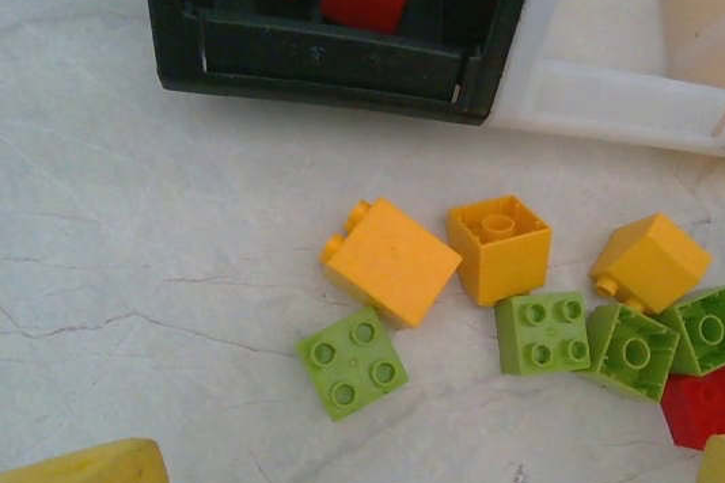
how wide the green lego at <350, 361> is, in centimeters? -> 3.1 cm
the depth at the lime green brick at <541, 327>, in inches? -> 8.4 in
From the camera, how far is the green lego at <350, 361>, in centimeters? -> 19.1 cm
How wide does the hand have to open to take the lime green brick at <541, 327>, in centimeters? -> 3.5 cm
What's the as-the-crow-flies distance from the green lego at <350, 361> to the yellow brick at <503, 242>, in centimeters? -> 7.2 cm
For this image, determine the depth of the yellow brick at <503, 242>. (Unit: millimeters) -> 202 mm
